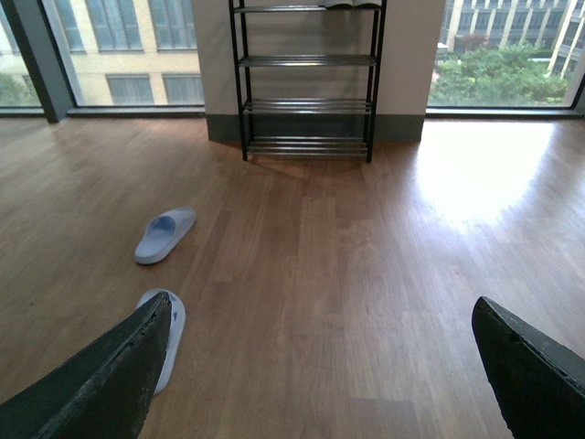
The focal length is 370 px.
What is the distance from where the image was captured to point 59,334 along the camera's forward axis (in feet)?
2.420

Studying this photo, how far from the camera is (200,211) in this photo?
3.655ft

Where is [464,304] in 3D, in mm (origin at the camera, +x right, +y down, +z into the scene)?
(373, 174, 785)

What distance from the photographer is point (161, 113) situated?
1877mm

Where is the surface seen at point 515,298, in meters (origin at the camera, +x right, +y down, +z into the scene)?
(0.492, 0.165, 0.799)

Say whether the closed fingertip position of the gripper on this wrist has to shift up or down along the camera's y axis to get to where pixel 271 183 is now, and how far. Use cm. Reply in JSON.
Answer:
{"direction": "up", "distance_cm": 16.5}

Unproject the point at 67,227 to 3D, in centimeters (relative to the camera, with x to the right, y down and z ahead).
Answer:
(-65.5, 1.0, 104.9)

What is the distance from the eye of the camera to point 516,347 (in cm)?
8.1

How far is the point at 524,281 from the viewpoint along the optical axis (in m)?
0.848

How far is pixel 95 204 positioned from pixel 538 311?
1.243m

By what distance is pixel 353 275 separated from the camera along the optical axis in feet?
2.835

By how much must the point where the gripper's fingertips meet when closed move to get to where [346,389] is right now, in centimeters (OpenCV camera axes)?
(8.6, 26.4, 52.9)

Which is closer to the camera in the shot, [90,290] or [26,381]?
[26,381]

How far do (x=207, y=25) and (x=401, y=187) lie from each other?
925mm

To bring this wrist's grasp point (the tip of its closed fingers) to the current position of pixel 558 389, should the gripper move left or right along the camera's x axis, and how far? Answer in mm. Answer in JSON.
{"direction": "right", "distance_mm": 44}

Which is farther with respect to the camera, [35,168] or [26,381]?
[35,168]

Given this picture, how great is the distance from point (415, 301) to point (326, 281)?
7.88 inches

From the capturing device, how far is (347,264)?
35.44 inches

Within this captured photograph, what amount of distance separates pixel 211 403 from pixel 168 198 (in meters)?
0.740

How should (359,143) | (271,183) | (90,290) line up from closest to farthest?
1. (90,290)
2. (271,183)
3. (359,143)

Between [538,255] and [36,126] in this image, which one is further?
[36,126]

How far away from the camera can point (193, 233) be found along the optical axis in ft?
3.328

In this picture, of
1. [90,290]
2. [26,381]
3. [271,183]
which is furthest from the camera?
[271,183]

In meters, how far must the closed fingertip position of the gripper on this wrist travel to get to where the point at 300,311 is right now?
0.694

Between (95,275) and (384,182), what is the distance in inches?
37.03

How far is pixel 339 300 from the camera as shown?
799 millimetres

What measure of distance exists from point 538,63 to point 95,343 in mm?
2291
